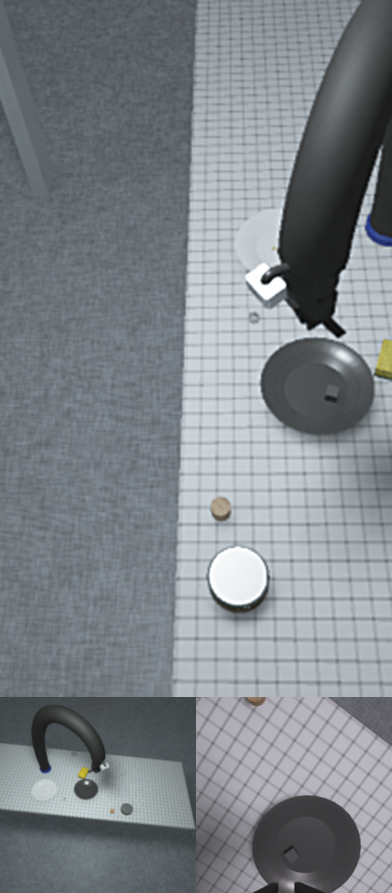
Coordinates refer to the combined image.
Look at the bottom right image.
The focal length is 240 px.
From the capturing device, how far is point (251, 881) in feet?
1.39

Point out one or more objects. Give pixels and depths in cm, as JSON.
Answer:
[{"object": "plate", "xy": [314, 842], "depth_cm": 41.5}, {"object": "block", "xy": [291, 854], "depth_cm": 39.6}]

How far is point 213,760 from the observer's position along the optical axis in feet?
1.30

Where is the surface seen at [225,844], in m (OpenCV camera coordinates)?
(-0.120, 0.087, 0.412)

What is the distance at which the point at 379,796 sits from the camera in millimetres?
415

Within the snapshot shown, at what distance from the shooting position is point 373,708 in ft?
3.67

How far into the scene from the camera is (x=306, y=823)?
0.41 m

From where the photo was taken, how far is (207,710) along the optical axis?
38.6 cm

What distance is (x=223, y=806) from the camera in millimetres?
404

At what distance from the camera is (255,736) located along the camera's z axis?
0.39m
